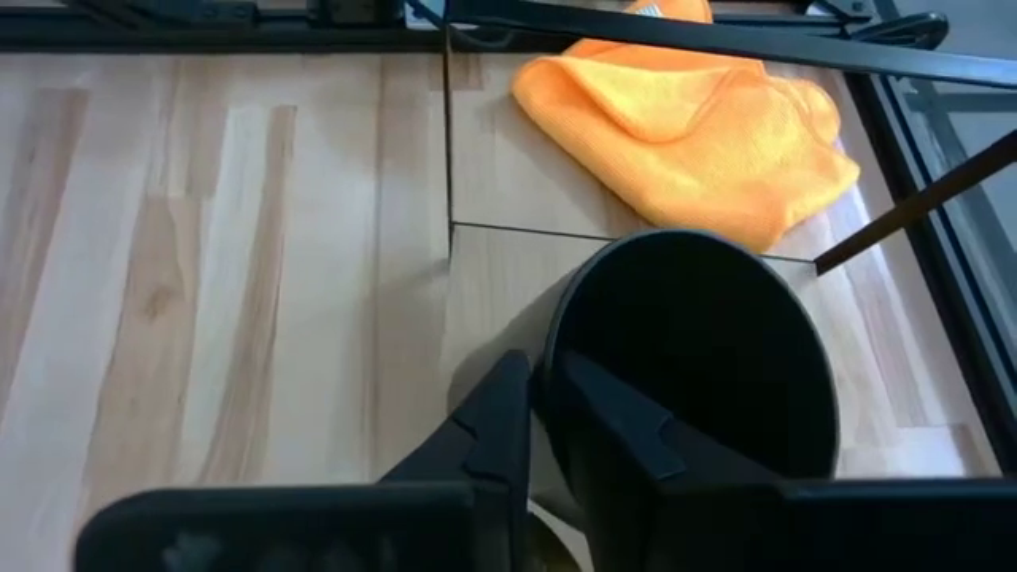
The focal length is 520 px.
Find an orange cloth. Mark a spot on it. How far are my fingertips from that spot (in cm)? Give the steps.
Where the fingertips would meet: at (557, 375), depth ≈ 10.9 cm
Orange cloth: at (704, 135), depth ≈ 33.6 cm
Ahead = object depth - fingertip depth = 33.6 - 10.9 = 22.7 cm
Right of the fingertips ≈ 11.8 cm
Down from the fingertips ≈ -11.7 cm
Total distance = √(ahead² + right² + down²) = √(22.7² + 11.8² + (-11.7)²) = 28.1 cm
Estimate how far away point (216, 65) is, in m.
0.350
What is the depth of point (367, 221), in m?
0.317
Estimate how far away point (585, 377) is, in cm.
9.2
